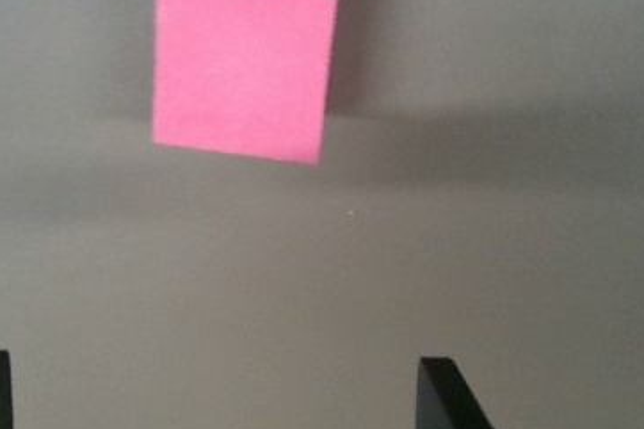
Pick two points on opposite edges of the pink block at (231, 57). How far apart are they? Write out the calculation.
Physical size ≈ 5.9 cm
Opposite edges: (155, 49), (328, 69)
Apparent size = sqrt((328 - 155)^2 + (69 - 49)^2) = 174 px
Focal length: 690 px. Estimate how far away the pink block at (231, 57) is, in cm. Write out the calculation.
Distance from the camera = focal length * physical size / apparent size = 690 * 5.9 / 174 = 23.4 cm
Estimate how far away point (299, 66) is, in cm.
23.0
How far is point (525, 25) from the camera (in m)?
0.273
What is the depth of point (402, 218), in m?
0.308
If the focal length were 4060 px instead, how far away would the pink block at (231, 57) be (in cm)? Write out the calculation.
Distance from the camera = focal length * physical size / apparent size = 4060 * 5.9 / 174 = 137.7 cm
